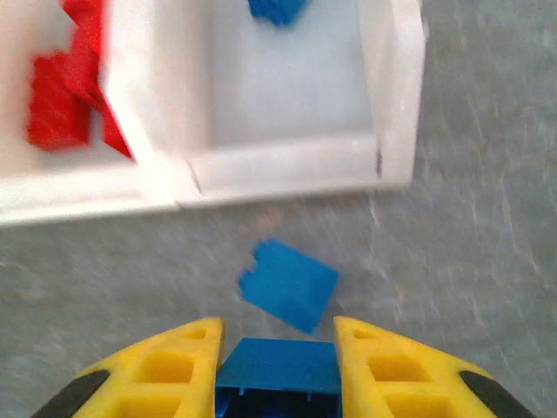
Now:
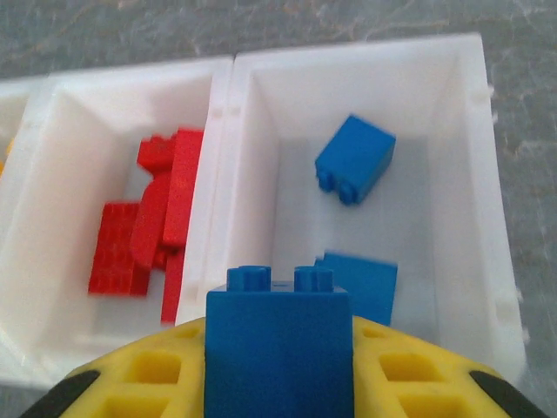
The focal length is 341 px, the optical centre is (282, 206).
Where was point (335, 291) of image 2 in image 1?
on the gripper
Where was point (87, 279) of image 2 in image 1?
[26, 131]
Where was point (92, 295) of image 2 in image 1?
[35, 150]
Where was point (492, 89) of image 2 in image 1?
out of view
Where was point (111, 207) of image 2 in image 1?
[42, 59]
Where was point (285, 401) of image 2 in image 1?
moved
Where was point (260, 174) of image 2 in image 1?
out of view
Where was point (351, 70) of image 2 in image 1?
out of view
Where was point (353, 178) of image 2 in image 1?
out of view
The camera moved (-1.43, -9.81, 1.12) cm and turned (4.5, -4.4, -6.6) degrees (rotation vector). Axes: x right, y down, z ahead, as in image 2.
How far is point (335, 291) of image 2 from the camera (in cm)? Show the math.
In image 1: it moves with the camera, so can't triangulate
Depth ≈ 7.6 cm
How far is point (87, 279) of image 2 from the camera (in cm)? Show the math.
In image 1: (26, 131)
Lens distortion: small
Without the rotation = (26, 131) rotated by (-4.5, 4.4, 6.6) degrees = (76, 136)
Shift in y = 136 - 279 = -143 px
Pixels from centre = 136 - 206 = -70 px
Depth = (focal length × move down - pixels from centre × move ahead) / shift = (341 × (-9.81) - (-70) × 1.12) / (-143) = (-3345.21 - (-78.4)) / (-143) = -3266.81 / (-143) = 22.8 cm
